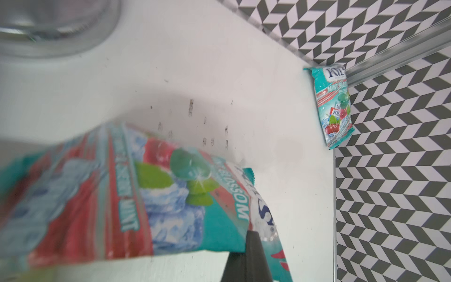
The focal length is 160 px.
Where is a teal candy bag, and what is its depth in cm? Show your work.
Location: (331, 84)
Edges: (324, 66), (345, 138)
Apparent size = sqrt((345 - 324)^2 + (138 - 66)^2) = 75 px
Physical size: about 16.3 cm
Depth = focal length * physical size / apparent size = 160 * 16.3 / 75 = 34.8 cm
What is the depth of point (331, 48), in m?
0.347
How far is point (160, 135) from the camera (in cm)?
17.4
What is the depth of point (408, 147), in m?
0.318
